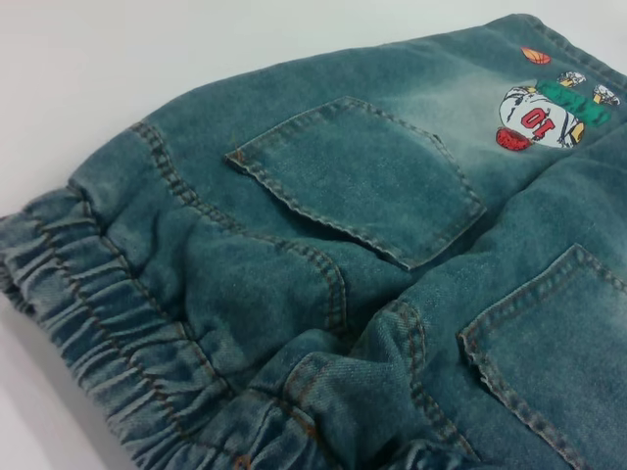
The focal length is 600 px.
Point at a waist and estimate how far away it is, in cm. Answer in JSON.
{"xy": [99, 305], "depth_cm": 23.2}
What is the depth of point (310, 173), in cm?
31.8
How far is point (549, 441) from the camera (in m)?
0.25
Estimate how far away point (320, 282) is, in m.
0.26
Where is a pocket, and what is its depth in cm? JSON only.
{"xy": [362, 176], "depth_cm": 32.8}
